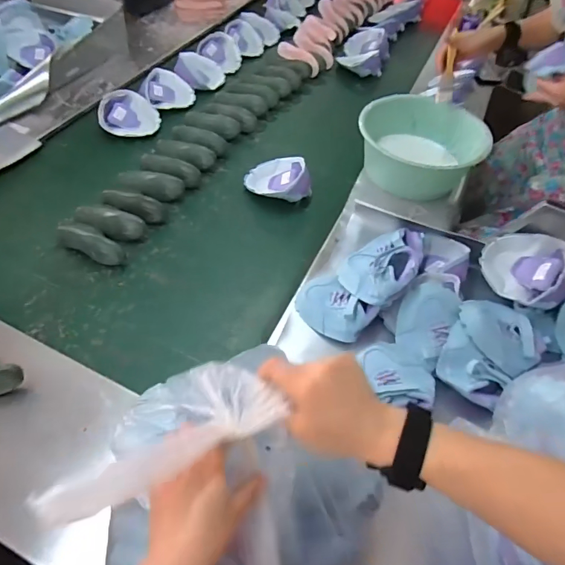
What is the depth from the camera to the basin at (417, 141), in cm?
105.3
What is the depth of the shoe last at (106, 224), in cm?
90.3
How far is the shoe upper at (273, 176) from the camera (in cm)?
102.0
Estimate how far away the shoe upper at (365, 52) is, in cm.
147.7
